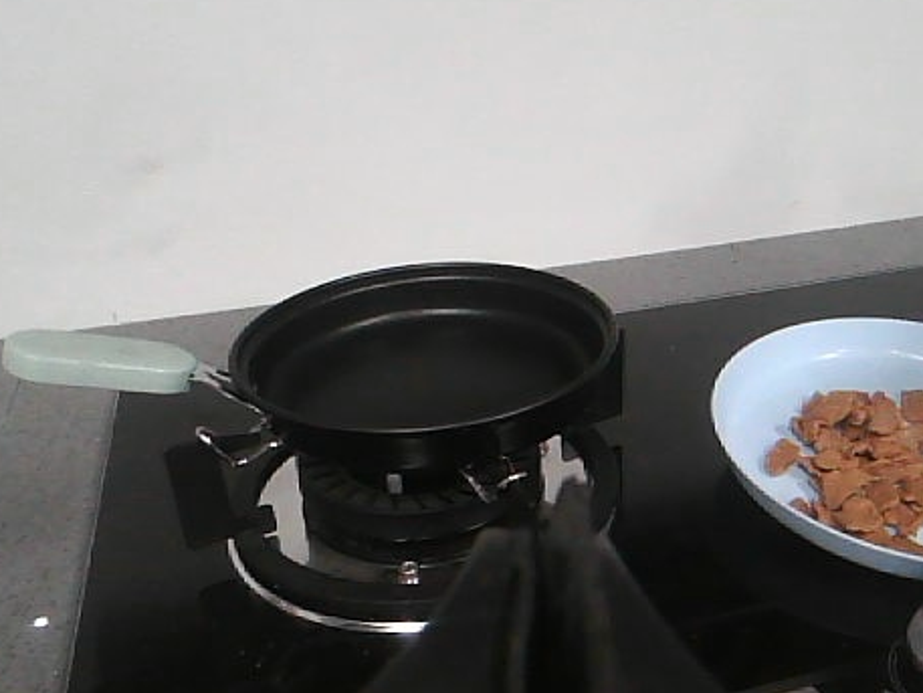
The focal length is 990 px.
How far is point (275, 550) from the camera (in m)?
0.42
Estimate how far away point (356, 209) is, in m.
0.67
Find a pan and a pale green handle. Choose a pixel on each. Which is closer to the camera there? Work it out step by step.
Pan: pixel (419, 366), depth ≈ 46.8 cm
Pale green handle: pixel (87, 360), depth ≈ 36.0 cm
Depths: 36.0 < 46.8
Closer to the camera: pale green handle
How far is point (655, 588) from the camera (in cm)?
41.1
